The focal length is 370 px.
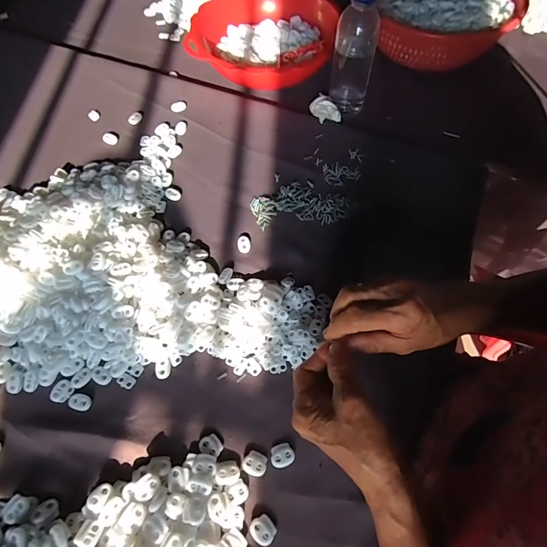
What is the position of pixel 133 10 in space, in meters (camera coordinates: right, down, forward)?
(-0.279, -0.525, 0.757)

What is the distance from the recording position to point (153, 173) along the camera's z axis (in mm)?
516

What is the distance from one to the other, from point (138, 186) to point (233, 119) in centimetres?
17.8

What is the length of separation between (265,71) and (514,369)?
491 mm

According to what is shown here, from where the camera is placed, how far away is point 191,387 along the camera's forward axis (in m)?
0.39

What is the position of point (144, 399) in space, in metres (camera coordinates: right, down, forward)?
(-0.133, 0.130, 0.388)

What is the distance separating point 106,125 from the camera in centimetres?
58.0

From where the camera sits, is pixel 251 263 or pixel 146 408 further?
pixel 251 263

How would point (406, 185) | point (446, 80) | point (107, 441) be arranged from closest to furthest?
point (107, 441) < point (406, 185) < point (446, 80)

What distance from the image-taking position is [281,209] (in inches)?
19.34

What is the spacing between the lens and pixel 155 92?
606mm

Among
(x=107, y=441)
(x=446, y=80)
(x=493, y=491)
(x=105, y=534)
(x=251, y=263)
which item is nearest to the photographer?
(x=493, y=491)

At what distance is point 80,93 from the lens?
614 millimetres

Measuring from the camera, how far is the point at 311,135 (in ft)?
1.83

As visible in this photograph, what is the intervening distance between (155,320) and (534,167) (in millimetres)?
560

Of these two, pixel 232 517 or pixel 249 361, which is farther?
pixel 249 361

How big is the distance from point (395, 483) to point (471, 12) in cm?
65.8

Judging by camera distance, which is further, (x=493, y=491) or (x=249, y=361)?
(x=249, y=361)

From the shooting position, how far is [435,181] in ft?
1.72

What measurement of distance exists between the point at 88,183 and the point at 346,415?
1.404 feet

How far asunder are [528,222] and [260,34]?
558 millimetres

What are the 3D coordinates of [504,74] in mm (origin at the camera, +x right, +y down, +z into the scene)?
(394, -338, 619)

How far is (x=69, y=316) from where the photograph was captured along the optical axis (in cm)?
40.3
